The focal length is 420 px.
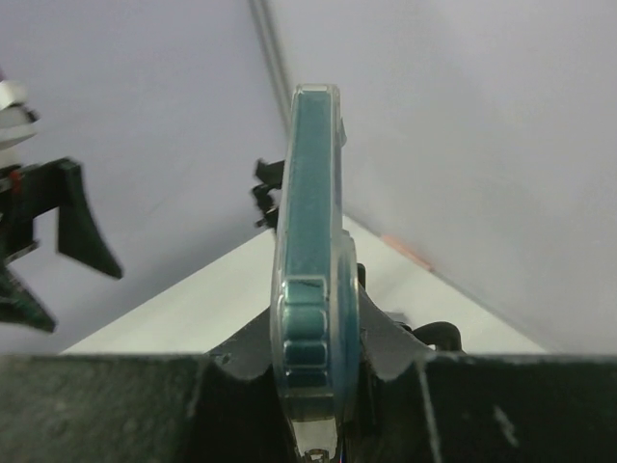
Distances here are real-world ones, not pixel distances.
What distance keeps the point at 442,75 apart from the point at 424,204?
0.720 ft

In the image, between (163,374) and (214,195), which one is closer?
(163,374)

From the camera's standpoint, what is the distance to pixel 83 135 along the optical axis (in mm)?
690

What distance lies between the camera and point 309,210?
0.271ft

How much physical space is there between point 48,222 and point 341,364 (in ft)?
2.572

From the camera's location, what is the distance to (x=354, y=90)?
25.90 inches

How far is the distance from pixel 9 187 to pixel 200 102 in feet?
1.483

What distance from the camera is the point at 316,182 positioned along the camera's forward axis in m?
0.087

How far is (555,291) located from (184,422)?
1.930 feet

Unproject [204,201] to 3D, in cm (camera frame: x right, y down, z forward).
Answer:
(-21.1, -6.2, 86.3)

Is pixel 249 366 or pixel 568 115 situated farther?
pixel 568 115

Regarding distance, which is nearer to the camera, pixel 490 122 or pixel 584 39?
pixel 584 39

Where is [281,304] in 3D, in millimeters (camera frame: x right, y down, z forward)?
(-4, 12, 70)

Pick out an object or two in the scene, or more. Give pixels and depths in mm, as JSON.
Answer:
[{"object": "phone", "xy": [309, 241], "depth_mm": 78}]

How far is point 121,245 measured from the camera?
31.88 inches

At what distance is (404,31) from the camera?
0.509 meters

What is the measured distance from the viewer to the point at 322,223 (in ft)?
0.264

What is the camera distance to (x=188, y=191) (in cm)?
83.3
